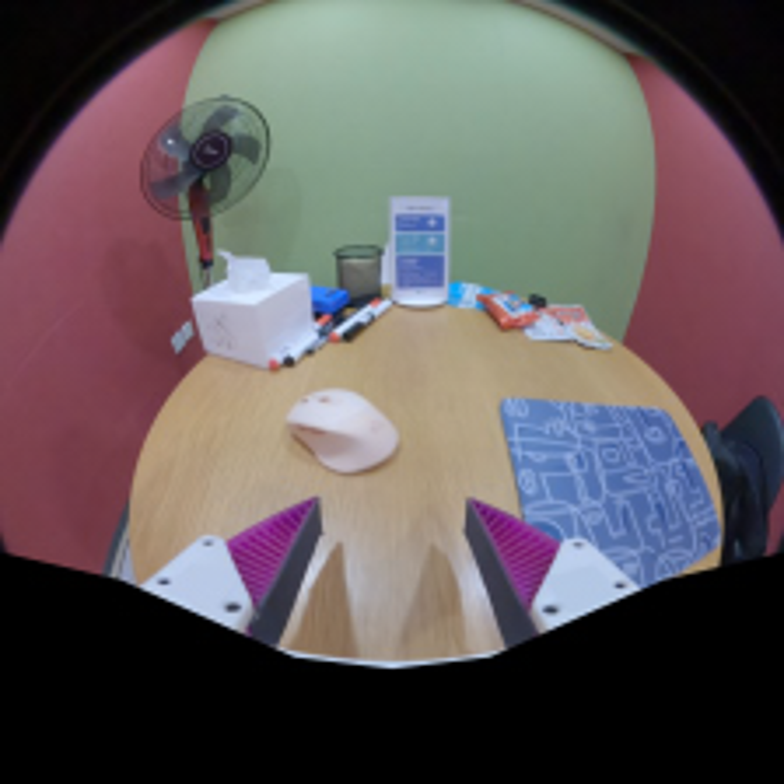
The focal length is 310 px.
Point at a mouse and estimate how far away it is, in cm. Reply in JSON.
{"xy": [344, 432], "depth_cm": 24.8}
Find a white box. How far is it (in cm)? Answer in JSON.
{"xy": [253, 327], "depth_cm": 34.5}
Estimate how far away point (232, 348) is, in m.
0.384
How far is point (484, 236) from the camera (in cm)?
115.9
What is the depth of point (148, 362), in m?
1.020
